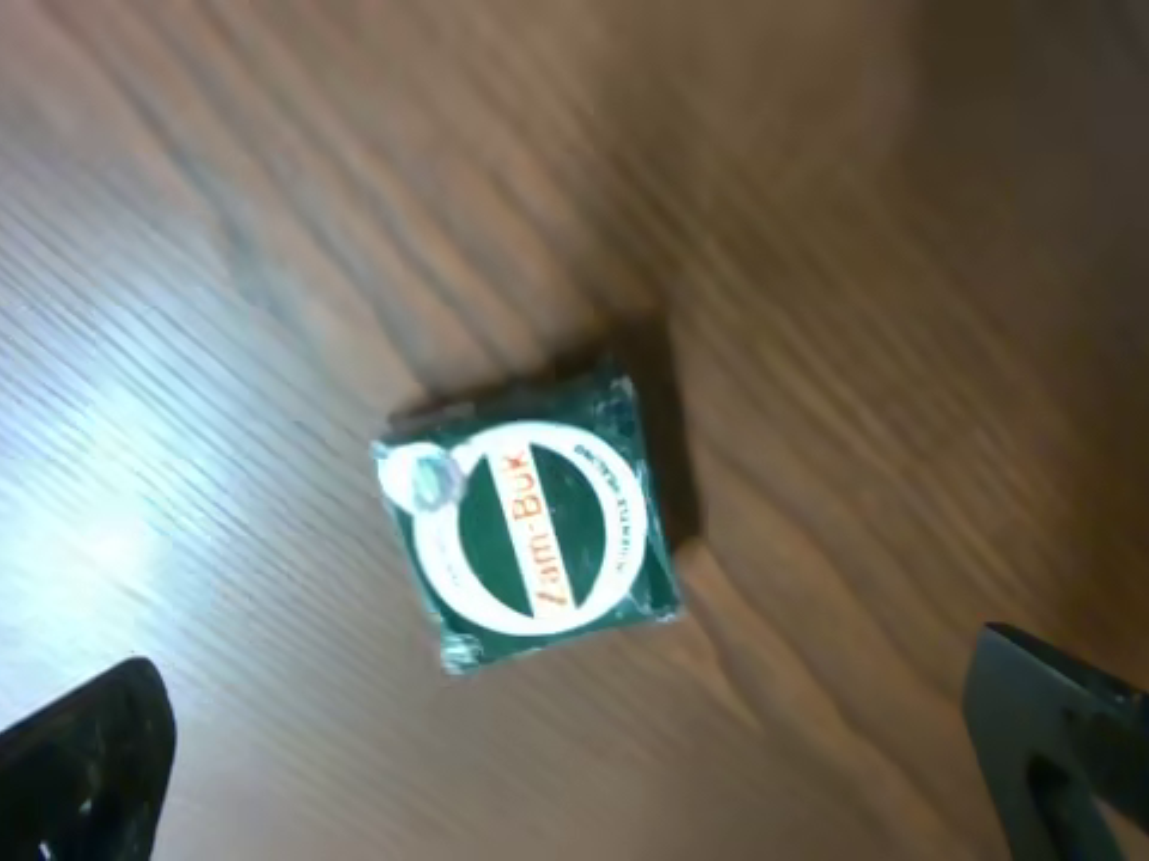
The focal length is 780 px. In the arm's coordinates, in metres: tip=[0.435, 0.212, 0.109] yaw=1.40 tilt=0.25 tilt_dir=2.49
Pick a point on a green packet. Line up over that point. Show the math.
Green packet: pixel (515, 474)
Spot straight below the gripper: (504, 496)
Error right in the picture: about 0.003 m
Error up in the picture: about 0.006 m
Picture right, in the arm's axes = (cos(yaw), sin(yaw)) = (cos(1.40), sin(1.40)) = (0.170, 0.985)
Picture up, in the arm's axes = (-sin(yaw), cos(yaw)) = (-0.985, 0.170)
Move = error right * picture right + error up * picture up = 0.003 * (0.170, 0.985) + 0.006 * (-0.985, 0.170) = (-0.005, 0.004) m
Target = tip + move = (0.435, 0.212) + (-0.005, 0.004) = (0.430, 0.216) m
Length of the move = sqrt((-0.005)^2 + 0.004^2) = 0.006 m
Lined up already (within 0.02 m)? 0.006 < 0.02, so yes
